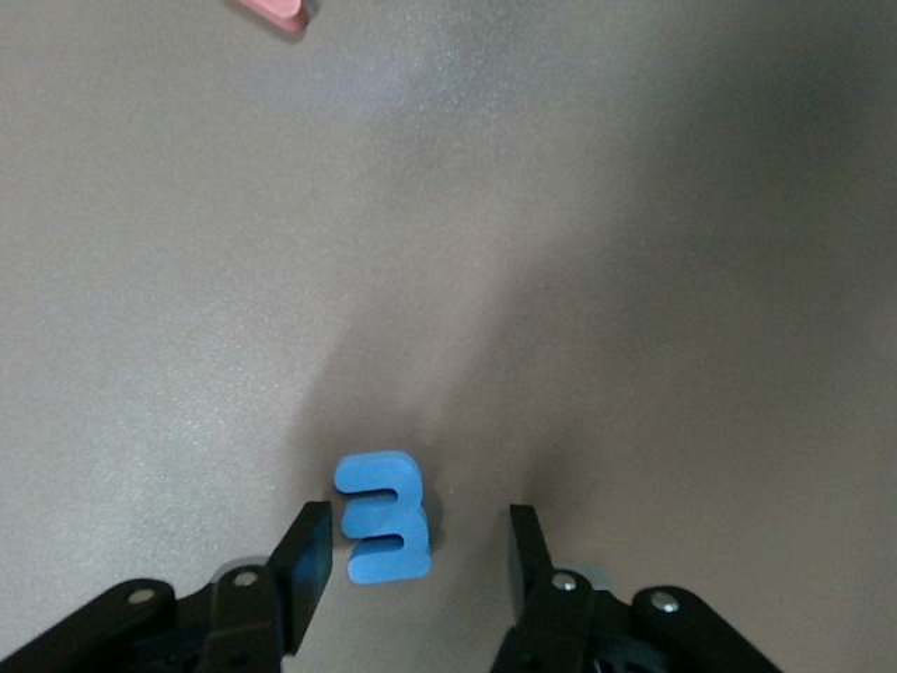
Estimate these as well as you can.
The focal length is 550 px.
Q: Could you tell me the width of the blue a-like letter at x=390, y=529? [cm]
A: The physical width of the blue a-like letter at x=390, y=529 comes out to 2 cm.
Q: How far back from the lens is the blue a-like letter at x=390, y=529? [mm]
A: The blue a-like letter at x=390, y=529 has a depth from the camera of 153 mm.
